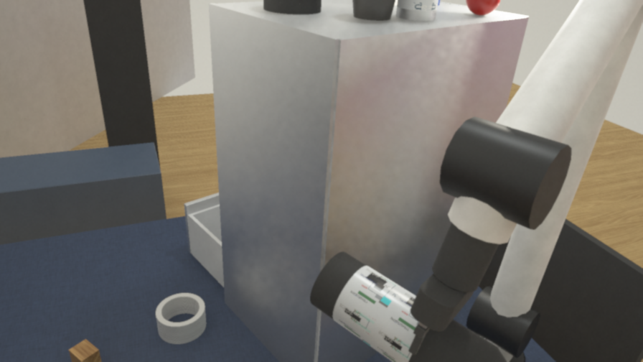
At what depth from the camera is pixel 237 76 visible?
755mm

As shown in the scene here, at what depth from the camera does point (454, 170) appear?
49.8cm

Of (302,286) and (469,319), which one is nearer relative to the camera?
(302,286)

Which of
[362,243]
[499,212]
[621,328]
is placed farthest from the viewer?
[621,328]

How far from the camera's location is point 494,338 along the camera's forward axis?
87.3 cm

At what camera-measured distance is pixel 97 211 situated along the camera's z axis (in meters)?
2.13

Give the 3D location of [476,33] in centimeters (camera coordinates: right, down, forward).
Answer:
(24.7, -23.4, 74.5)

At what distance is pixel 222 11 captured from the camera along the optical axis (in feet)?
2.41

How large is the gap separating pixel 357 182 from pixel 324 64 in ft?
0.62

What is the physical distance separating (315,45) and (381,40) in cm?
8.8

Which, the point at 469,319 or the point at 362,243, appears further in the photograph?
the point at 469,319

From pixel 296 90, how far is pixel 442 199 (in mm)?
390

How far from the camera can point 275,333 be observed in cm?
90.4

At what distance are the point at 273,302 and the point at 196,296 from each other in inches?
8.83

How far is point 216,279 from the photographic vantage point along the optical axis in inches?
44.43

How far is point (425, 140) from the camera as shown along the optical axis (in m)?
0.77

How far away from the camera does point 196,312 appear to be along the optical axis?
1.01 m

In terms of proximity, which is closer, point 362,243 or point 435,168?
point 362,243

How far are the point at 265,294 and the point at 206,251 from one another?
0.28 m

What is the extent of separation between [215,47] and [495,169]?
0.52 m

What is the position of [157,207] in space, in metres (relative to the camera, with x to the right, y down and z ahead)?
(-0.782, 0.125, 2.234)

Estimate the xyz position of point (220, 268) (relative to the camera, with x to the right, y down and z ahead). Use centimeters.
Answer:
(-23.1, 20.0, 107.3)

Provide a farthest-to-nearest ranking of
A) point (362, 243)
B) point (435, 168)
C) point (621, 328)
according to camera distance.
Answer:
point (621, 328) → point (435, 168) → point (362, 243)
